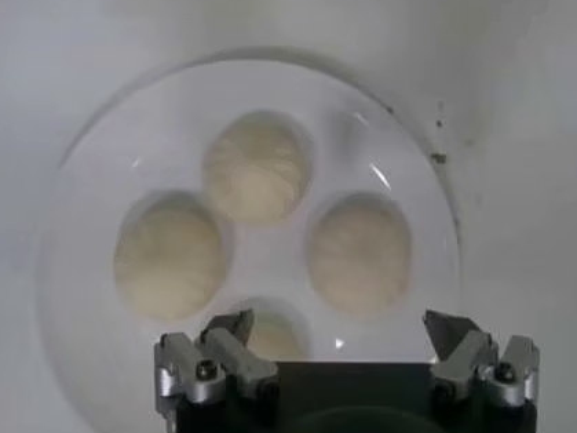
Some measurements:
- depth of the point at 79,384: 335 mm.
- est. distance the point at 79,384 to the point at 467,4: 427 mm.
- the point at 463,203 depth value: 361 mm.
- distance camera to the point at 467,4: 369 mm.
- lens-to-point at 174,90 distance: 333 mm.
